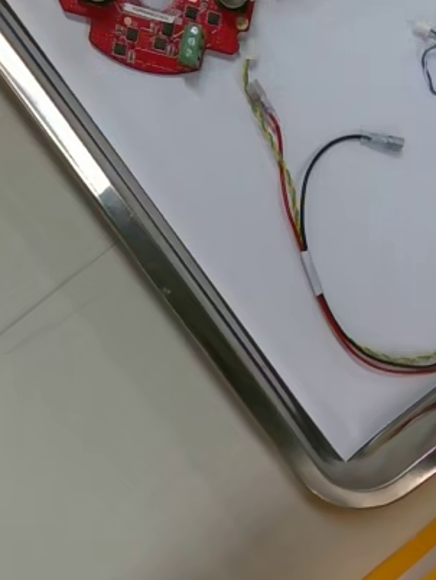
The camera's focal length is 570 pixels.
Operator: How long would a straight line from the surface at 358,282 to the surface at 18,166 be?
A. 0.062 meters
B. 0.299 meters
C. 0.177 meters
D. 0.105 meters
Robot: C
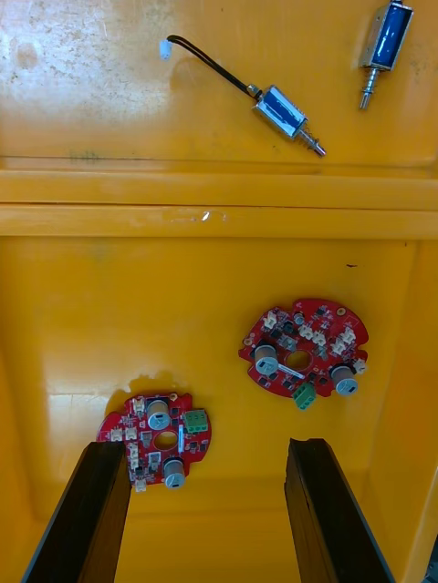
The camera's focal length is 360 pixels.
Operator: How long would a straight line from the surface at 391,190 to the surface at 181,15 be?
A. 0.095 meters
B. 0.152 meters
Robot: B
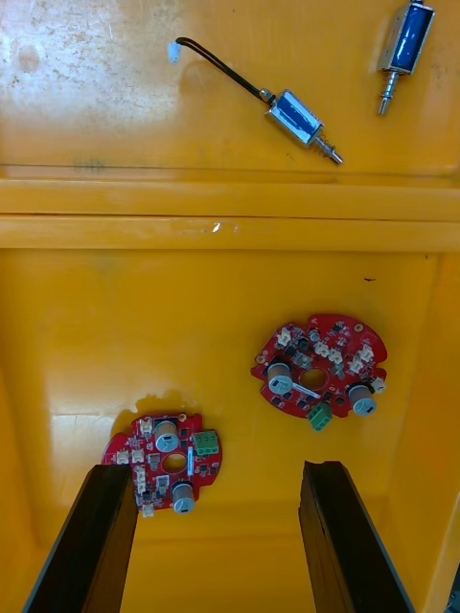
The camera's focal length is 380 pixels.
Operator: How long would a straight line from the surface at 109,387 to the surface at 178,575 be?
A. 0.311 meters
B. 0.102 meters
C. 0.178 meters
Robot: C
